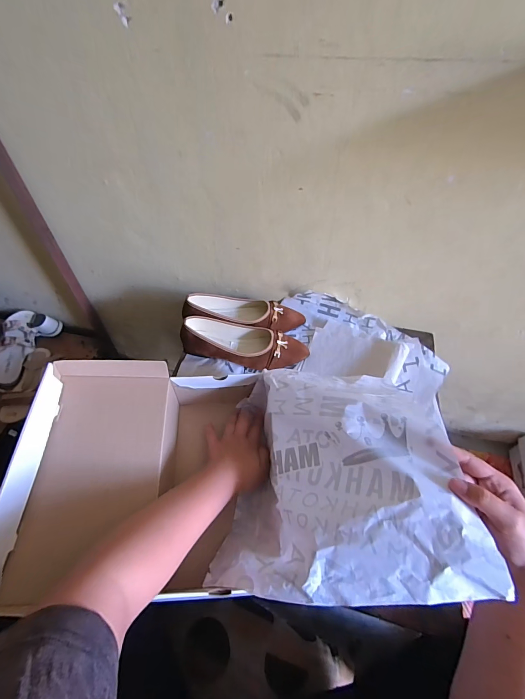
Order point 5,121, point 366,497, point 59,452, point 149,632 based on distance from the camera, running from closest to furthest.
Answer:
point 366,497 < point 59,452 < point 149,632 < point 5,121

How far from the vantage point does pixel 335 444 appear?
0.406 metres

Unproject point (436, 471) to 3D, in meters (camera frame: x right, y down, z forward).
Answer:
(0.179, 0.128, 0.353)

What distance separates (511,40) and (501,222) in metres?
0.217

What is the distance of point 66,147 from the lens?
1.833ft

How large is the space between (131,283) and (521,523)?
81.5 centimetres

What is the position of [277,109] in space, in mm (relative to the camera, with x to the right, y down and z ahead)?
(18, -330, 456)

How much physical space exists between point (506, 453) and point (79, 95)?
1.216 meters

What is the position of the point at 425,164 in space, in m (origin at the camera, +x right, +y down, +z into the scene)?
(0.218, -0.252, 0.466)

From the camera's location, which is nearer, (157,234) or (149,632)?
(149,632)

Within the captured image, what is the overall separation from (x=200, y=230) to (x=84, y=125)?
246 millimetres

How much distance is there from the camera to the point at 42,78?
0.482 metres

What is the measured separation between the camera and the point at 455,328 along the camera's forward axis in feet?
2.212

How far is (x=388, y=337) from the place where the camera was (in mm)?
663

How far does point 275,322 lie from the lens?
65.1 centimetres

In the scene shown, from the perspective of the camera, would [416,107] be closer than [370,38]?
No

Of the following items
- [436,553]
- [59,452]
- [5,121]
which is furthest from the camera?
[5,121]

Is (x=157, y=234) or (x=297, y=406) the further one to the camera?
(x=157, y=234)

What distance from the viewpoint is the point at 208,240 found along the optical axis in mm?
641

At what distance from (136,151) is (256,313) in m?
0.362

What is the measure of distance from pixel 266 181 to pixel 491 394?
69.7 centimetres

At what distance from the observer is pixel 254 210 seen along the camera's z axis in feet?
1.884

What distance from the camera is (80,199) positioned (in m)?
0.628
